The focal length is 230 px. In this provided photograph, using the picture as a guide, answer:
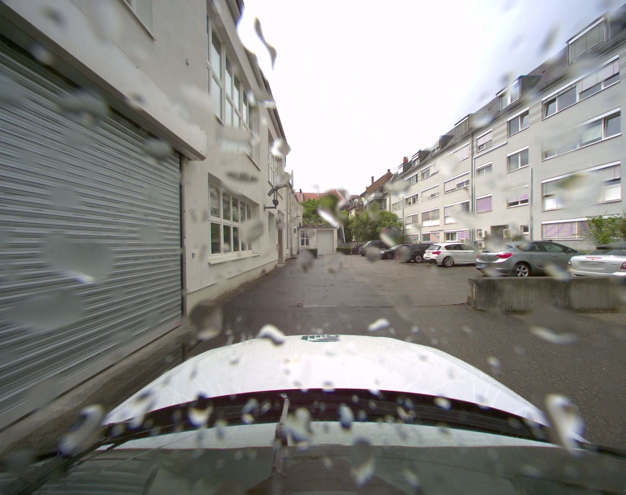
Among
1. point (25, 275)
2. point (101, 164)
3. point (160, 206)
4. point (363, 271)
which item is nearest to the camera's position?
point (25, 275)

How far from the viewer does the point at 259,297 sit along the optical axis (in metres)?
6.20

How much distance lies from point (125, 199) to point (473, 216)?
2866 centimetres

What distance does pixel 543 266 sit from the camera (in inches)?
352

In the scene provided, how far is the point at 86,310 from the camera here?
2619mm

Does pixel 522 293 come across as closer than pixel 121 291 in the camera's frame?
No

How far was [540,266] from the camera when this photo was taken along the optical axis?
891 cm

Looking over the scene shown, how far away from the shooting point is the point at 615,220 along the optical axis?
1077 centimetres

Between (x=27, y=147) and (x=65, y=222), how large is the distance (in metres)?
0.70

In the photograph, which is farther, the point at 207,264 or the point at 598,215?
the point at 598,215

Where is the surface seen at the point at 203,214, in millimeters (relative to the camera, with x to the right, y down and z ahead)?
(-2566, -696, 5271)

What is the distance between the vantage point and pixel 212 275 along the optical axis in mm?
5740

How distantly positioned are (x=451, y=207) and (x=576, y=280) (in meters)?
26.1

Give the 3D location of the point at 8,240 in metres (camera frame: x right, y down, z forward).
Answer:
(-2.59, -0.05, 1.96)

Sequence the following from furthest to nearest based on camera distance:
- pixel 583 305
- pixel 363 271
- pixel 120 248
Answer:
pixel 363 271 → pixel 583 305 → pixel 120 248

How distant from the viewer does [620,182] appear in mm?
13542

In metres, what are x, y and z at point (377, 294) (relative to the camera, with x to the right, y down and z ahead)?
(1.63, 1.30, 6.30)

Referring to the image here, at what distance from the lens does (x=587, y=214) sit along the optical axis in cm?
1330

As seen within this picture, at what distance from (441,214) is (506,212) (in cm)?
924

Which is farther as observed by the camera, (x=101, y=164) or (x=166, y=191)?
(x=166, y=191)

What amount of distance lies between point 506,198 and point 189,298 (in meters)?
25.6

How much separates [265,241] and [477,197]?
2328 centimetres

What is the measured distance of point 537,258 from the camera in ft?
29.3
